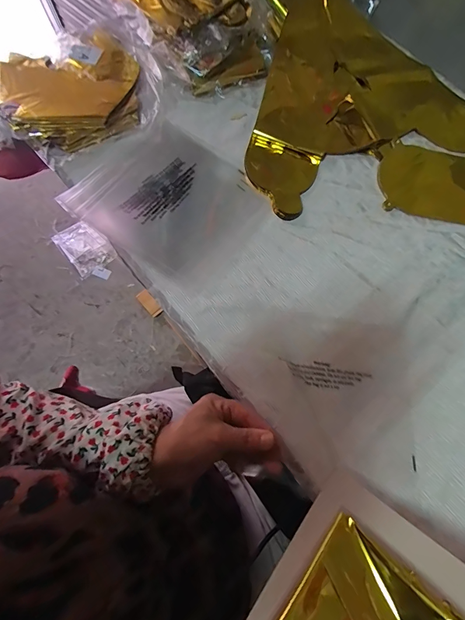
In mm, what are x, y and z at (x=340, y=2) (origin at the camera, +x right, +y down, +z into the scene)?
(178, -507, 512)

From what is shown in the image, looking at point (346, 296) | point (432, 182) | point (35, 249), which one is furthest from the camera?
point (35, 249)

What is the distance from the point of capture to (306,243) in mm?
433

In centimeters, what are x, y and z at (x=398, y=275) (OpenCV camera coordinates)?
(21.9, -4.6, 42.1)

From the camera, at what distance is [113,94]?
473 millimetres

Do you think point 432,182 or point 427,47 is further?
point 427,47

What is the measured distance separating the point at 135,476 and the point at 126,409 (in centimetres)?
7.0

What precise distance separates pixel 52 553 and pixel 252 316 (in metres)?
0.26

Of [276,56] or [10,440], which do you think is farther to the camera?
[276,56]

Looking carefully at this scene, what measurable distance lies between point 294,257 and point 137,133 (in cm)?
29.4

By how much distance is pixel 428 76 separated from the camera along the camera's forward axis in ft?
1.67

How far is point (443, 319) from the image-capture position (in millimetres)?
398

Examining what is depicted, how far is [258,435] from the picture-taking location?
324 millimetres

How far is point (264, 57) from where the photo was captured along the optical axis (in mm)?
509

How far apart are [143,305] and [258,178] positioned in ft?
2.69

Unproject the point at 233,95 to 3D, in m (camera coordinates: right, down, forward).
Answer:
(0.002, -0.336, 0.500)

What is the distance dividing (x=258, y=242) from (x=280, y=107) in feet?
0.78

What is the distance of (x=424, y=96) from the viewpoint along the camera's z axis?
1.689 ft

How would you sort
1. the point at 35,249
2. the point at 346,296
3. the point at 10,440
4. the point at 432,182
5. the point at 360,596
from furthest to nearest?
the point at 35,249, the point at 432,182, the point at 346,296, the point at 10,440, the point at 360,596

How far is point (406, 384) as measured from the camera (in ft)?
1.21

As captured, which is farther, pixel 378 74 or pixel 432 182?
pixel 378 74

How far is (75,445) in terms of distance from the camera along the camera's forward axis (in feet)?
1.03

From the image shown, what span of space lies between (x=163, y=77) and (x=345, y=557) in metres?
0.61
